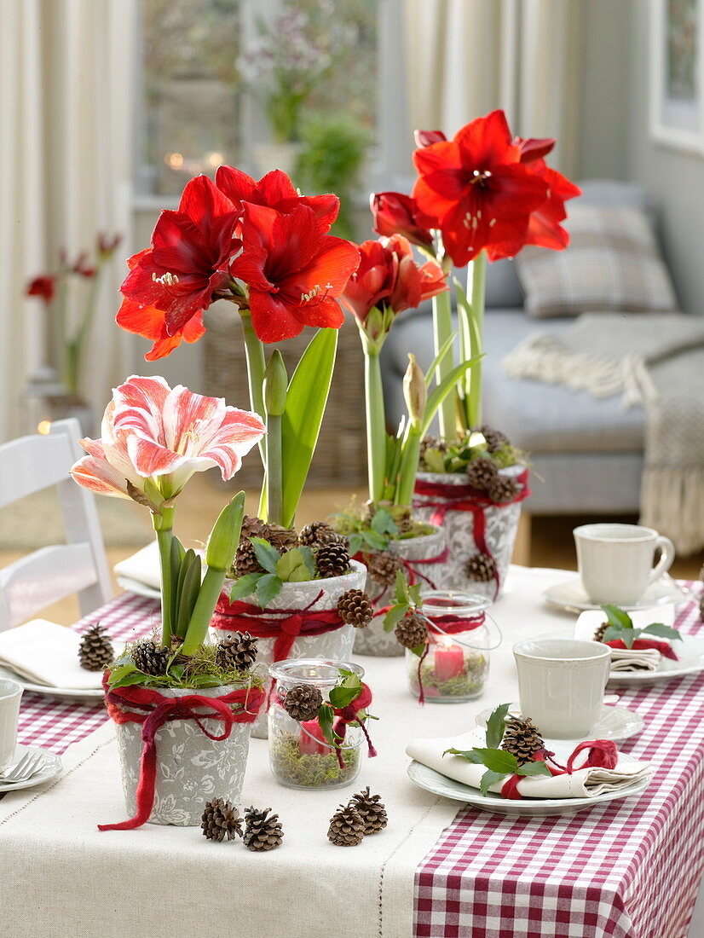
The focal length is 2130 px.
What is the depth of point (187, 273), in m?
1.846
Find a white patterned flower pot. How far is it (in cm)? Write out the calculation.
Location: (302, 643)
Edge pixels: (253, 734), (362, 564)
Size in the image = √((362 − 253)² + (734 − 564)²) = 202 px
Real size ≈ 18.5 cm
Depth = focal length × real size / size in the image = 2130 × 18.5 / 202 = 195.1 cm
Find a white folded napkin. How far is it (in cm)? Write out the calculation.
Location: (529, 784)
Edge pixels: (406, 751), (648, 774)
Size in the image = √((648 − 406)² + (774 − 751)²) = 243 px
Real size ≈ 20.7 cm
Depth = focal length × real size / size in the image = 2130 × 20.7 / 243 = 181.4 cm
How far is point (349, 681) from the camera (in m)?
1.818
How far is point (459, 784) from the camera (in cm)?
182.8
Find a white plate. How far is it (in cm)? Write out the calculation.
Location: (518, 804)
Edge pixels: (410, 778), (642, 790)
Size in the image = √((642 − 410)² + (790 − 778)²) = 232 px
Real size ≈ 19.6 cm
Depth = focal length × real size / size in the image = 2130 × 19.6 / 232 = 179.9 cm
